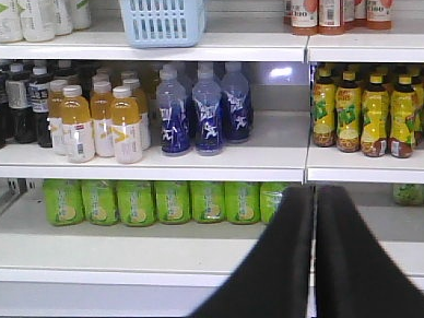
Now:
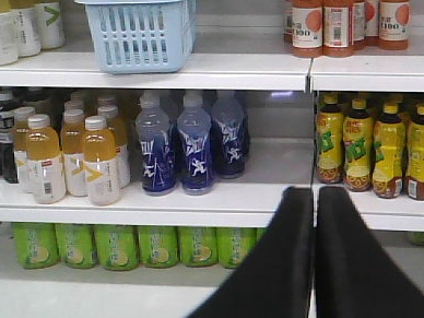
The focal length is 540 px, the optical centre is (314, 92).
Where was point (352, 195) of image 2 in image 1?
[343, 155]
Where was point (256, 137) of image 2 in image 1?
[258, 110]
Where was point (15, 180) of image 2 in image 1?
[49, 145]
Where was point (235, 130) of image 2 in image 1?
[241, 100]
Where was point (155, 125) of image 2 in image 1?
[173, 94]
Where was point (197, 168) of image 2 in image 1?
[209, 132]
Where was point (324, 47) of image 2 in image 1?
[319, 26]
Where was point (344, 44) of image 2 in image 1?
[336, 23]
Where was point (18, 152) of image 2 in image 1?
[52, 119]
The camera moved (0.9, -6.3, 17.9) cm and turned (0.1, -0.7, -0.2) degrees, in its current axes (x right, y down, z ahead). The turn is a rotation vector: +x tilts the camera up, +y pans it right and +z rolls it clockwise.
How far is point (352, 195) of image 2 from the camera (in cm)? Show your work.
In image 1: (343, 155)
Lens distortion: small
Corrected for the turn = (343, 155) rotated by (-0.1, 0.7, 0.2) degrees = (349, 156)
Parallax in y = 156 - 195 = -39 px
Pixels from centre = 156 - 92 = 64 px
Depth = (focal length * move down - pixels from centre * move ahead) / parallax = (540 * (-6.3) - 64 * 17.9) / (-39) = (-3402 - 1145.6) / (-39) = -4547.6 / (-39) = 116.6 cm
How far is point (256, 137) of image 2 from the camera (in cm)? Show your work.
In image 1: (258, 110)
Lens distortion: small
Corrected for the turn = (258, 110) rotated by (-0.1, 0.7, 0.2) degrees = (265, 111)
Parallax in y = 111 - 137 = -26 px
Pixels from centre = 111 - 92 = 19 px
Depth = (focal length * move down - pixels from centre * move ahead) / parallax = (540 * (-6.3) - 19 * 17.9) / (-26) = (-3402 - 340.1) / (-26) = -3742.1 / (-26) = 143.9 cm
